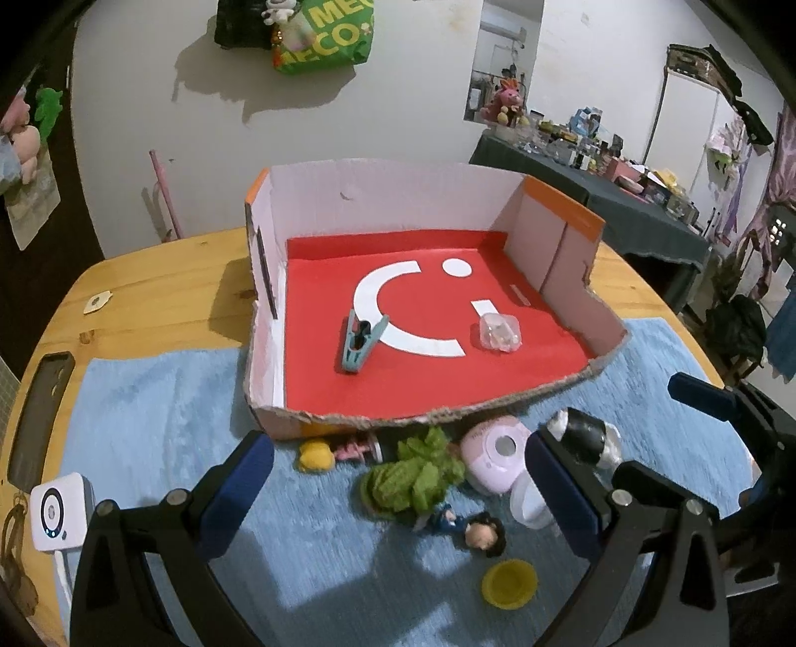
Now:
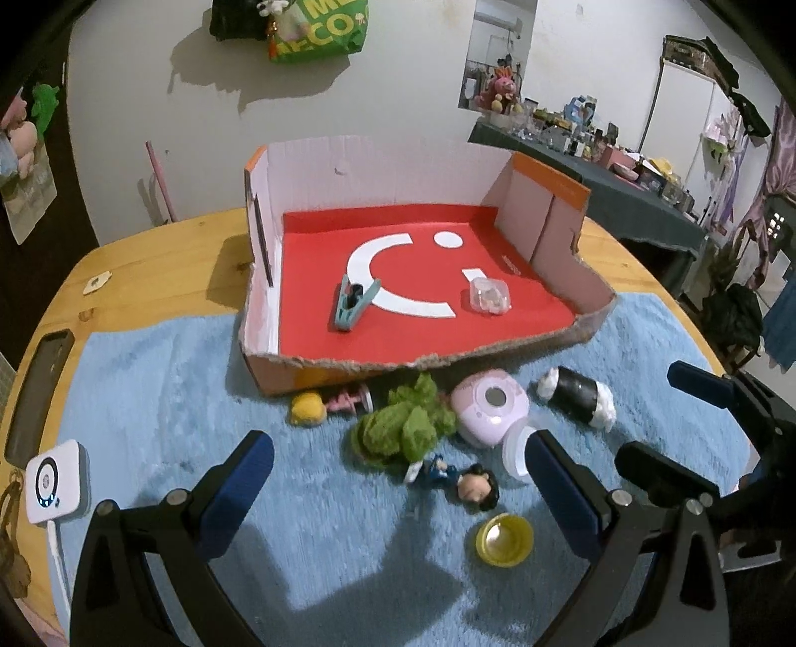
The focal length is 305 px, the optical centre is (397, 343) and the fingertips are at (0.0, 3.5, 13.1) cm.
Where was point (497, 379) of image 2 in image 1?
[507, 428]
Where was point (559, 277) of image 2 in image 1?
[570, 309]
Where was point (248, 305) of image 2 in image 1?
[253, 350]
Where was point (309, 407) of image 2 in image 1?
[317, 457]
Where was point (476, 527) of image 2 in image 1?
[482, 572]
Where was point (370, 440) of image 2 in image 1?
[381, 496]
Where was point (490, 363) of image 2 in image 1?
[500, 407]
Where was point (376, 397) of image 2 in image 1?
[385, 445]
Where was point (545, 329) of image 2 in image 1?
[557, 373]
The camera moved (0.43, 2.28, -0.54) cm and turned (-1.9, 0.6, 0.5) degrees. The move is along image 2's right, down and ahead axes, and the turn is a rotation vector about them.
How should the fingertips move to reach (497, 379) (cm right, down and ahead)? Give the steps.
In image 1: (507, 428)
Lens distortion: too large to triangulate
Depth: about 17.9 cm
Right of the camera: about 6.1 cm
Down from the camera: about 2.2 cm
Offset = (right, down, depth) - fingertips = (6.1, 2.2, 17.9) - (0.0, 3.5, 13.1) = (6.1, -1.3, 4.8) cm
Is that point where the fingertips would close? no
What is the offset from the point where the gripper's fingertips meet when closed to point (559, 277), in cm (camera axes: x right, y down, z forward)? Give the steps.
In image 1: (570, 309)
Lens distortion: too large to triangulate
Depth: about 27.2 cm
Right of the camera: about 16.3 cm
Down from the camera: about -6.7 cm
Offset = (right, down, depth) - fingertips = (16.3, -6.7, 27.2) - (0.0, 3.5, 13.1) = (16.3, -10.2, 14.1) cm
Is that point where the fingertips would close? no
